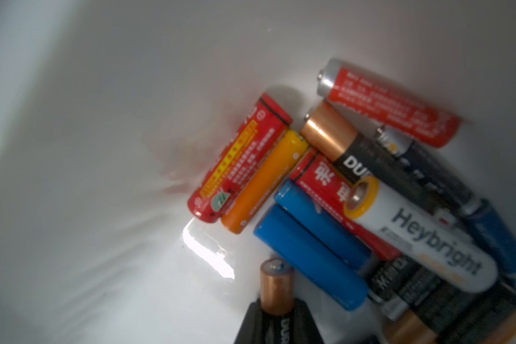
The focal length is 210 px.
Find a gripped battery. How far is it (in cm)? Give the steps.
Location: (276, 287)
Edges: (263, 314), (291, 313)
Span in pixels = sqrt((291 - 263)**2 + (314 - 313)**2) = 28 px
Physical span ~ 1.2 cm
Depth = focal length * physical span / span in pixels = 210 * 1.2 / 28 = 9.0 cm
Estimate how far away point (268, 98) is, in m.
0.074
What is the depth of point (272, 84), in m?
0.081
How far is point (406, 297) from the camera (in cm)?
8.7
